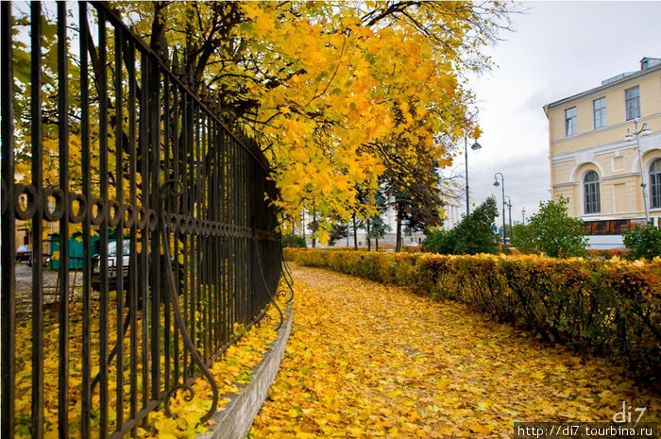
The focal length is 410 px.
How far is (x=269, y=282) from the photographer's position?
20.7 feet

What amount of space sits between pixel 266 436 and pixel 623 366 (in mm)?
3828

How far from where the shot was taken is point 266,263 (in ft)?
20.0

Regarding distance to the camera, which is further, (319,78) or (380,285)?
(380,285)

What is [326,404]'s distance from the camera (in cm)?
358

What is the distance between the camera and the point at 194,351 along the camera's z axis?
2314mm

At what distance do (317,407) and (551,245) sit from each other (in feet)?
28.8

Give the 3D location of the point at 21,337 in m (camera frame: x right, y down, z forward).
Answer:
(-3.26, 1.24, 4.33)

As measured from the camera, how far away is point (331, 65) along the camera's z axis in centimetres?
359

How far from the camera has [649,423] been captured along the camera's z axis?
3.31 metres

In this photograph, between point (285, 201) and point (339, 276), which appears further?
point (339, 276)

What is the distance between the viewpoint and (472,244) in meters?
12.6

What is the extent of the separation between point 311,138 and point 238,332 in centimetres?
248

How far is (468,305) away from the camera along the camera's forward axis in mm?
8297

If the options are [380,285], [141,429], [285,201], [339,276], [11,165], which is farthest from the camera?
[339,276]

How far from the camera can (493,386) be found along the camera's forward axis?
424 centimetres

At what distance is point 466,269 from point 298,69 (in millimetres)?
5208

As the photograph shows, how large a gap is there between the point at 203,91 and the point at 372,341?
4254 millimetres

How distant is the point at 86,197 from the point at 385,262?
11.9m

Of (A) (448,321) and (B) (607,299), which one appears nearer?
(B) (607,299)

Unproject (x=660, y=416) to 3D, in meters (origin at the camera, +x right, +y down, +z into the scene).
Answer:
(2.77, 1.66, 3.45)

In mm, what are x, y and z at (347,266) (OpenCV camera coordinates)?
(730, 1972, 17172)

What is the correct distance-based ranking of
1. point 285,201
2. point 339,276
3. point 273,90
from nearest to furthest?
1. point 273,90
2. point 285,201
3. point 339,276
